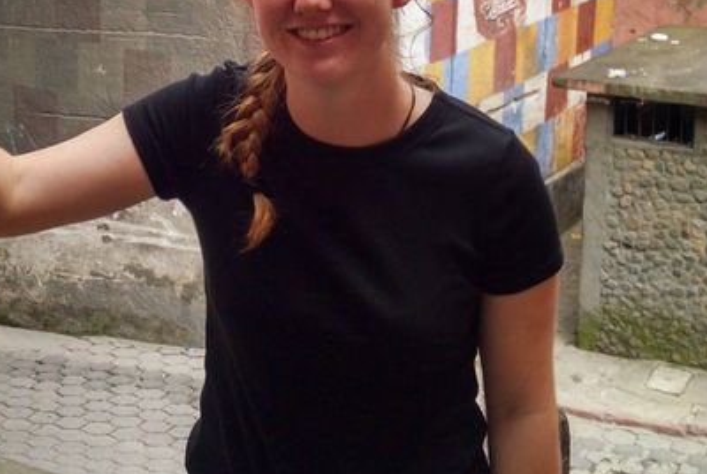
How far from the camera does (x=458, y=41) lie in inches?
310

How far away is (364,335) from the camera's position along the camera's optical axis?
2.05m

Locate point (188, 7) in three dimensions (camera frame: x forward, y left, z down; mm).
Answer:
(7021, 748, -1037)

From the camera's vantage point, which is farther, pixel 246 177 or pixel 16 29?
pixel 16 29

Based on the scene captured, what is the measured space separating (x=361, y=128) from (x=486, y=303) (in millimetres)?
293

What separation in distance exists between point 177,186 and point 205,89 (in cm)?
14

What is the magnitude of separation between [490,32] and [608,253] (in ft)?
4.54

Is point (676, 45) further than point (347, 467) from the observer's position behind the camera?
Yes

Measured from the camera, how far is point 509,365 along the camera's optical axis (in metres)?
2.17

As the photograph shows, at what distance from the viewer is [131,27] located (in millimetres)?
7137

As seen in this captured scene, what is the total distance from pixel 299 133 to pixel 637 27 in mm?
8586

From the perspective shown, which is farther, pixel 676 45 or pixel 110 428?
pixel 676 45

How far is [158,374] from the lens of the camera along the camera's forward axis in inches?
281

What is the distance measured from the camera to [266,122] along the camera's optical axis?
210 cm

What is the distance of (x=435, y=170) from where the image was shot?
2073 mm

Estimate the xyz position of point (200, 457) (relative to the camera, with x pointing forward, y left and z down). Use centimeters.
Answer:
(222, 22, 31)

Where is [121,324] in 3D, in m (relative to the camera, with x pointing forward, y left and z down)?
(7.56, 1.13, 0.43)

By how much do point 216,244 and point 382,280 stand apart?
0.79 feet

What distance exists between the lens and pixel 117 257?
293 inches

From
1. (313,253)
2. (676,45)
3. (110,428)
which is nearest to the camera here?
(313,253)

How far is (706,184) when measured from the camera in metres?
7.41

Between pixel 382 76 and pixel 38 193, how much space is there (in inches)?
19.5

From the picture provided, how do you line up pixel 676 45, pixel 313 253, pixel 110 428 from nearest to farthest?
1. pixel 313 253
2. pixel 110 428
3. pixel 676 45
